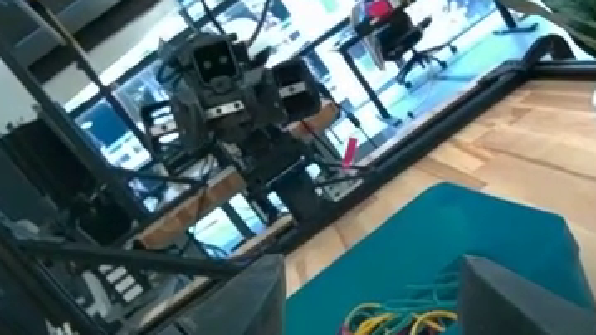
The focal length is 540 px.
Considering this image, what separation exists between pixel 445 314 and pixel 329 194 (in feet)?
1.292

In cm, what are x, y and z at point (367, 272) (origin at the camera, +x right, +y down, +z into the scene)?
(6.0, 9.1, 46.2)

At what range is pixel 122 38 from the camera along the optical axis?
3.860 meters

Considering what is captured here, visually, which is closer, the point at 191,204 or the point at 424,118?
the point at 424,118

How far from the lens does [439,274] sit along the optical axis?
18.18 inches

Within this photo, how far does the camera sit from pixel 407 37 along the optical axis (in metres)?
3.746

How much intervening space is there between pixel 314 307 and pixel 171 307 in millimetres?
420

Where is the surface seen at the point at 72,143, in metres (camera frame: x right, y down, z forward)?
(-0.937, -0.097, 2.313)

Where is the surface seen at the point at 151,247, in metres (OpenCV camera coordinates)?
(-0.459, 0.256, 1.726)

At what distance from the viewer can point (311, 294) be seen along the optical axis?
45.6 cm

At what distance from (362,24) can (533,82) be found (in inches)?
121.20

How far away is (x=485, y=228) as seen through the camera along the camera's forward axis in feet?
1.396

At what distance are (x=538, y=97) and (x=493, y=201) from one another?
349 mm

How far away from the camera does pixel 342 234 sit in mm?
696

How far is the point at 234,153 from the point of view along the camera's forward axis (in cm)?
71.5

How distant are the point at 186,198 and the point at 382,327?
1443 millimetres

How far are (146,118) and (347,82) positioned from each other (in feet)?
10.798

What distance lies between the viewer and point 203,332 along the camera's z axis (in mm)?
72

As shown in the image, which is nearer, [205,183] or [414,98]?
[205,183]

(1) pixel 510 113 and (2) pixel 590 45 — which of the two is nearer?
(2) pixel 590 45

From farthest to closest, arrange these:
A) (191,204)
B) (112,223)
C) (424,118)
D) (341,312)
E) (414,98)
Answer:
(414,98) → (112,223) → (191,204) → (424,118) → (341,312)

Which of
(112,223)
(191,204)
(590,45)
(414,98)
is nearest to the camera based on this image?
(590,45)

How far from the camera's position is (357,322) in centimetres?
45.5
